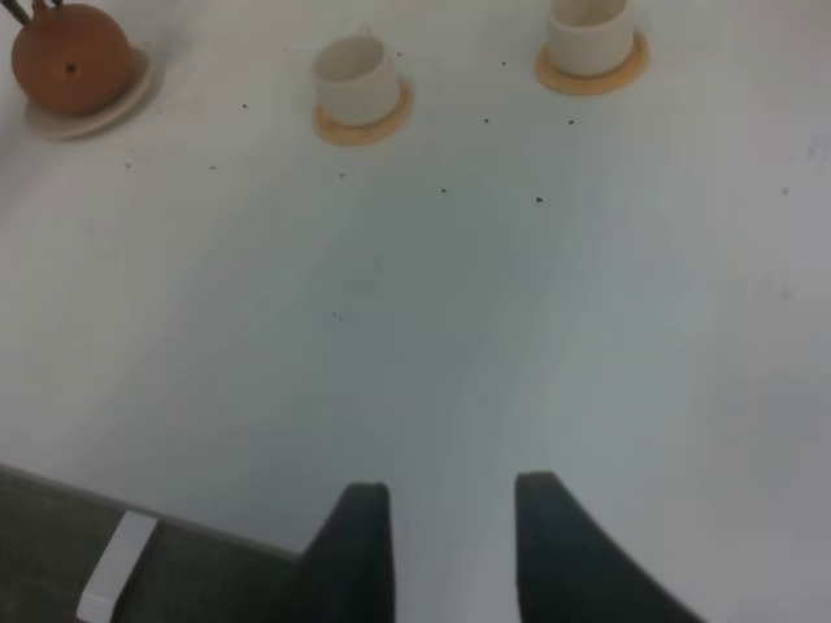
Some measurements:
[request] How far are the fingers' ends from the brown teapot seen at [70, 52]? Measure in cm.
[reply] 41.6 cm.
